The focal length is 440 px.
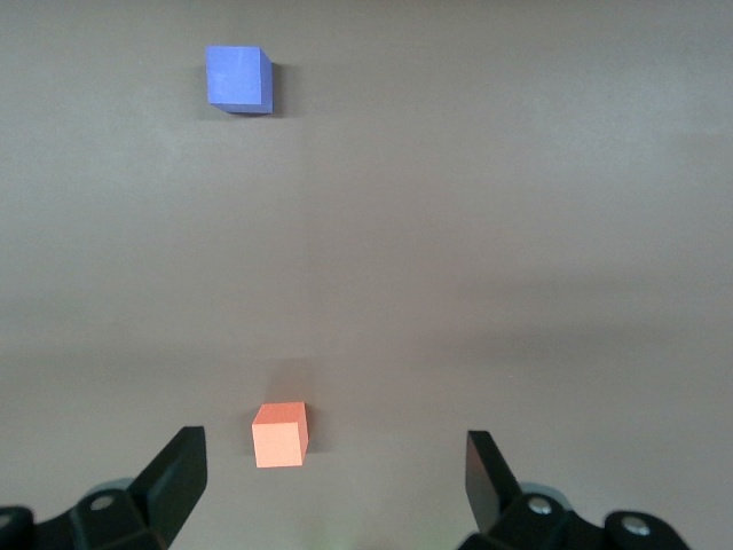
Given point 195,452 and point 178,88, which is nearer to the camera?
point 195,452

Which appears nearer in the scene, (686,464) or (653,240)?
(653,240)

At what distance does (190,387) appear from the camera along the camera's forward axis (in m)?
0.623

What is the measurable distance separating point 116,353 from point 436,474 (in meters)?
0.491

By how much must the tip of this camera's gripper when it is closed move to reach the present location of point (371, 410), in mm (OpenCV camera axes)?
(14, 132, 469)

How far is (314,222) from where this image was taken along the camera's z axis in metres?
0.579

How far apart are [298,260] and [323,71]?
0.238m

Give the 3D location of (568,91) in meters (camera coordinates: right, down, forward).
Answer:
(0.249, -0.232, 0.549)

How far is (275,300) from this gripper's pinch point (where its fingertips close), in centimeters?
45.2

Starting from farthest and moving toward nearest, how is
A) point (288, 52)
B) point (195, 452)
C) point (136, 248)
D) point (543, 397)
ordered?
1. point (543, 397)
2. point (136, 248)
3. point (288, 52)
4. point (195, 452)

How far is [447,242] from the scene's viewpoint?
58.6 centimetres

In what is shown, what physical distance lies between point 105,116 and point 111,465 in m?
0.490

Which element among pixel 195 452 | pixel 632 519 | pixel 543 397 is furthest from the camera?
pixel 543 397

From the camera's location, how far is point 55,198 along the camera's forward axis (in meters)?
0.568

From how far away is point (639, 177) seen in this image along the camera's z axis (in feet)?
1.871

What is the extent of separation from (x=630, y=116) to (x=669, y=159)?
7.8cm

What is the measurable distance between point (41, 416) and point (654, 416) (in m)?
0.883

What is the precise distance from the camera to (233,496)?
2.161 feet

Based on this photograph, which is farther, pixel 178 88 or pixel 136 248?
pixel 136 248

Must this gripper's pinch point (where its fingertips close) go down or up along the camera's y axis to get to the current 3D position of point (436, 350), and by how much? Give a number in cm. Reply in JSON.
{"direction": "down", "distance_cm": 4.2}

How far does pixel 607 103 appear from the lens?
21.73 inches

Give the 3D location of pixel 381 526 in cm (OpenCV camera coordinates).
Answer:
(1.9, 38.1, 67.2)

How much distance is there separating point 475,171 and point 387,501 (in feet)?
1.622

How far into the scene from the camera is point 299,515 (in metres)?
0.667

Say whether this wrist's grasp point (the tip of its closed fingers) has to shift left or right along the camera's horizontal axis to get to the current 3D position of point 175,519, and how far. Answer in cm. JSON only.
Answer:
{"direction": "left", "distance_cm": 4.4}

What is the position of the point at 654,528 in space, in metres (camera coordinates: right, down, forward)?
(0.060, 0.053, 0.092)

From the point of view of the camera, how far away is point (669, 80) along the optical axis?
0.547m
